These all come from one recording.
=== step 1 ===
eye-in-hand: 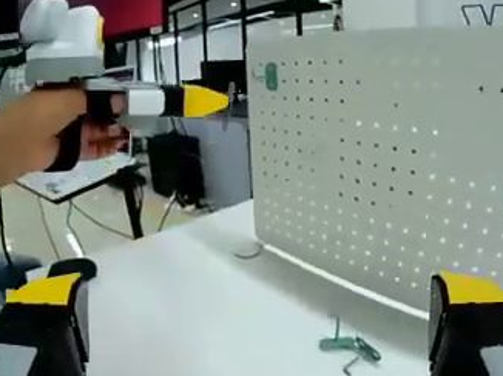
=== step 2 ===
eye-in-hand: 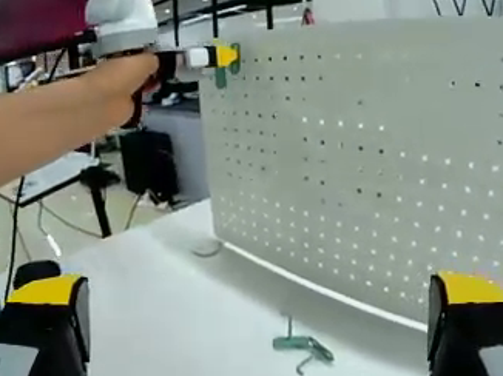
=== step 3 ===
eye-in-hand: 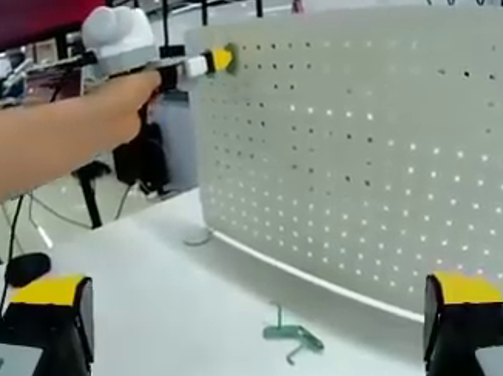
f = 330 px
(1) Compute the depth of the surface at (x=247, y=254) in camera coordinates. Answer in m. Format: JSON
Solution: {"value_m": 0.549}
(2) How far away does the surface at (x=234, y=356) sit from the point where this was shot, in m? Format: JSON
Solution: {"value_m": 0.355}
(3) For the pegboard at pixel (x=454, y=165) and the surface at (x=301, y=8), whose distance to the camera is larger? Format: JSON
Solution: {"value": "surface at (x=301, y=8)"}
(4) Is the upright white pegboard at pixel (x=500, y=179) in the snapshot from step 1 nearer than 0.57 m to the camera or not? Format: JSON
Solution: {"value": true}
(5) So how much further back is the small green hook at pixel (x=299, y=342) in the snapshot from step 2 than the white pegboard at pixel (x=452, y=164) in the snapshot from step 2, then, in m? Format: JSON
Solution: {"value_m": 0.095}
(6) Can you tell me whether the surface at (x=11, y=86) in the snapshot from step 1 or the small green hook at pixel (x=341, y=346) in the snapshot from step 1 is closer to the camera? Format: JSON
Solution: {"value": "small green hook at pixel (x=341, y=346) in the snapshot from step 1"}
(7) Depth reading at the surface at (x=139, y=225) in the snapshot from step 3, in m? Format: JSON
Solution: {"value_m": 0.651}
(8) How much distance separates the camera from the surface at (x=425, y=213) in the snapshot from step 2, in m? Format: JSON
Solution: {"value_m": 0.317}
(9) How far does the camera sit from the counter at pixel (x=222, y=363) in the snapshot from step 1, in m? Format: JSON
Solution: {"value_m": 0.358}
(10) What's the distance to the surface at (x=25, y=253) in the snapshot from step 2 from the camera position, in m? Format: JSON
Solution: {"value_m": 2.015}
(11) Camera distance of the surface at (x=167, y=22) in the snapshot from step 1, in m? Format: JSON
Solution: {"value_m": 0.586}
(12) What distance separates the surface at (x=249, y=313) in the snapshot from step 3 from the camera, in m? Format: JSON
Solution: {"value_m": 0.423}
